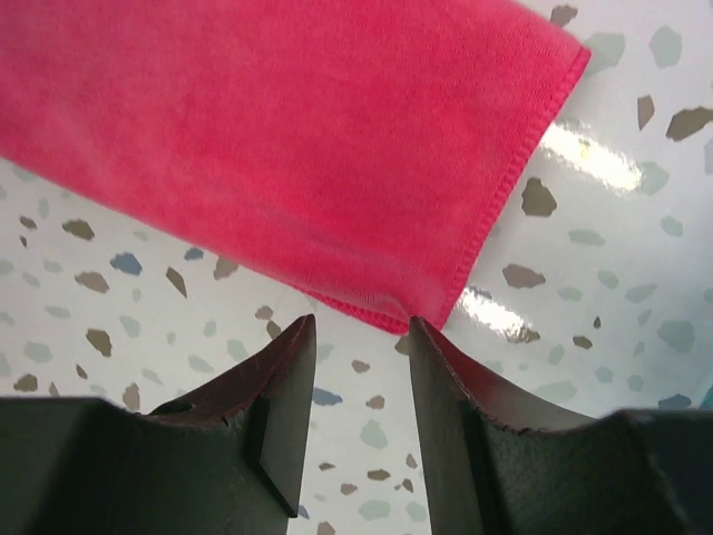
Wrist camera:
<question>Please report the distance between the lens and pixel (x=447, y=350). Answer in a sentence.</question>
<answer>I'd say 4.4 in.</answer>
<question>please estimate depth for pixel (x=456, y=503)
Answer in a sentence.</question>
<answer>The depth is 2.9 in.</answer>
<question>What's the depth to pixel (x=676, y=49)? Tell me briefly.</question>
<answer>About 7.1 in.</answer>
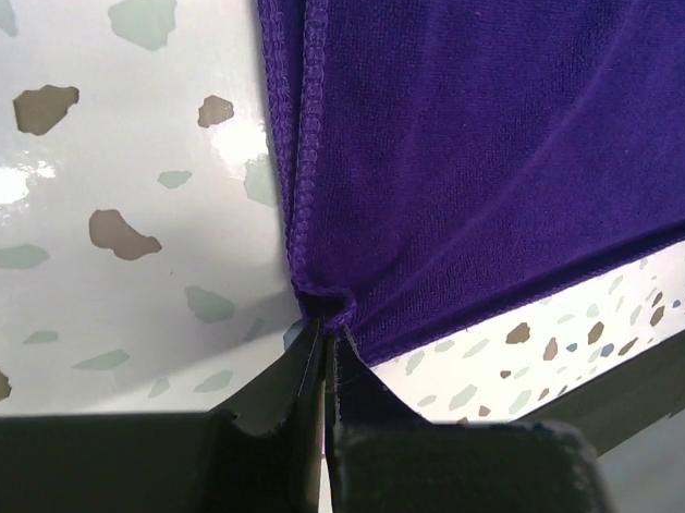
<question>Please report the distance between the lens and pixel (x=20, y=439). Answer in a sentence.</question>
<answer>I'd say 1.3 in.</answer>
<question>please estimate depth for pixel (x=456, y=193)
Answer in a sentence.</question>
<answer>The depth is 6.4 in.</answer>
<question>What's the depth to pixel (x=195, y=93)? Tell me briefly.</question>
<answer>About 4.3 in.</answer>
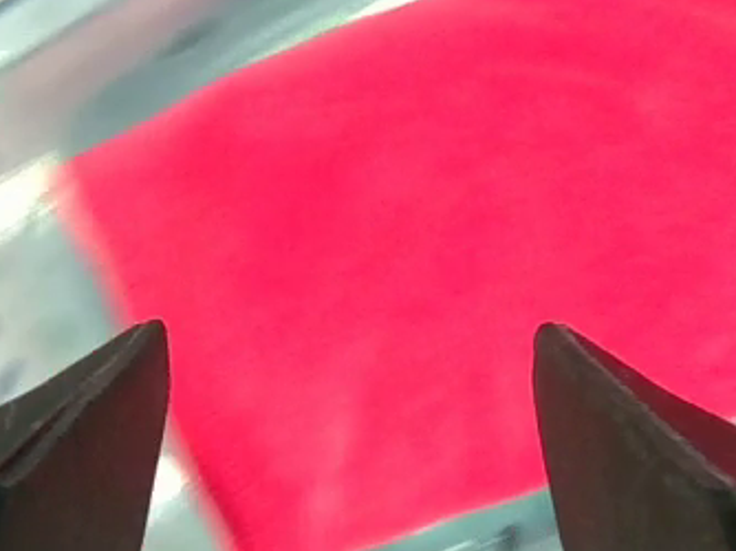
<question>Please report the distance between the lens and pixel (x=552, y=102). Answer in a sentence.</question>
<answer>I'd say 10.0 in.</answer>
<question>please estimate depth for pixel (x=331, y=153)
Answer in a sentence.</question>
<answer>The depth is 10.0 in.</answer>
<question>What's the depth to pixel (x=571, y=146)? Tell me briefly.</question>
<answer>About 10.1 in.</answer>
